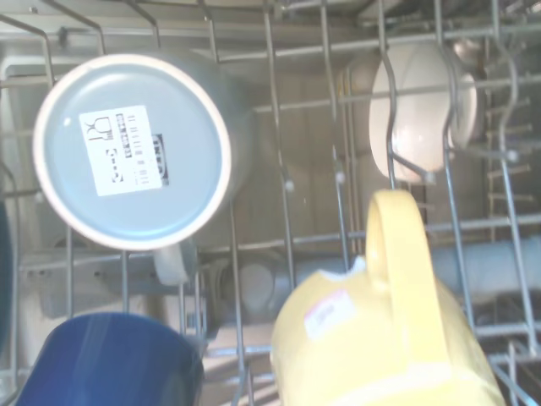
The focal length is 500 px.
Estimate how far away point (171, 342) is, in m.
0.250
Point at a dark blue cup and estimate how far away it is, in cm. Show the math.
Location: (106, 359)
Edges: (37, 359), (200, 359)
Size in pixels = 200 - 37 = 163 px
Physical size ≈ 7.7 cm
Depth = focal length * physical size / size in pixels = 500 * 7.7 / 163 = 23.6 cm
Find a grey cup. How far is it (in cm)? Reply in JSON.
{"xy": [136, 152], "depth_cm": 19.9}
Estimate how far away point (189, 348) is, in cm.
25.9
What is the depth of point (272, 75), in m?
0.287
